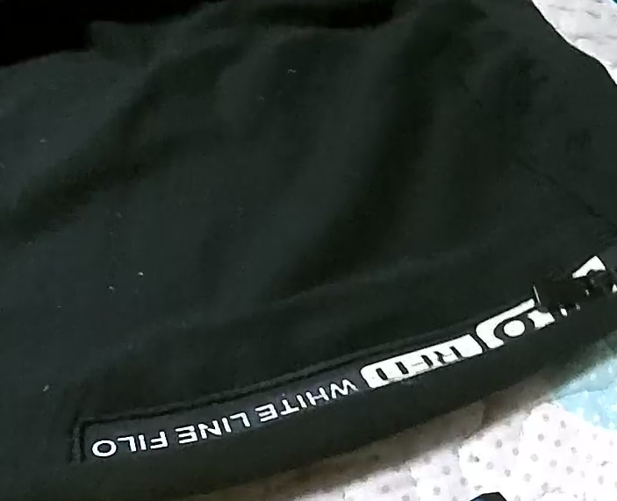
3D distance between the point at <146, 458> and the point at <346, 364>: 2in
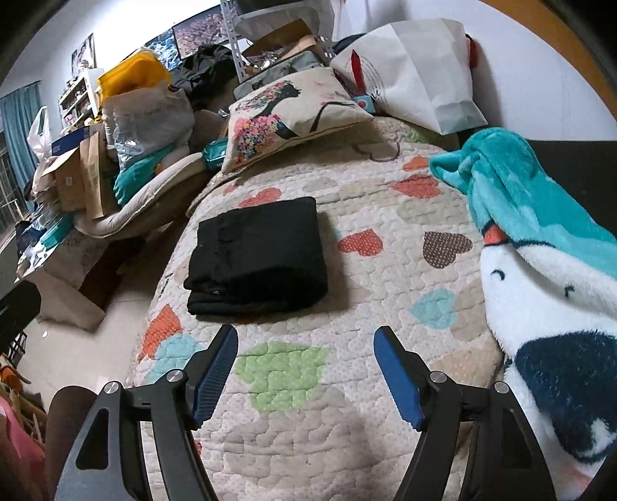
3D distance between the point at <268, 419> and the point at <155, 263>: 48in
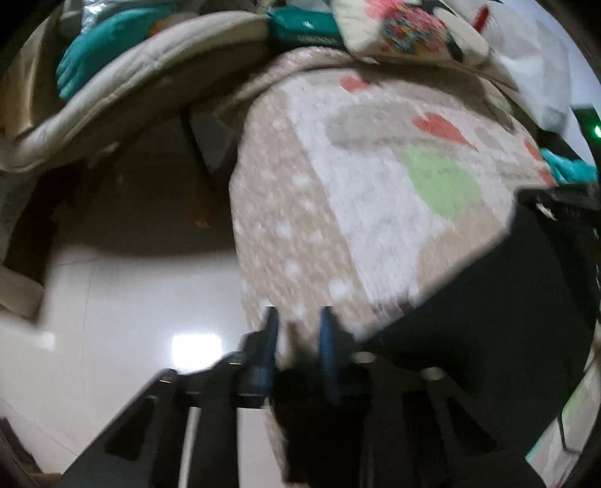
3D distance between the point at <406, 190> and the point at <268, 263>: 5in
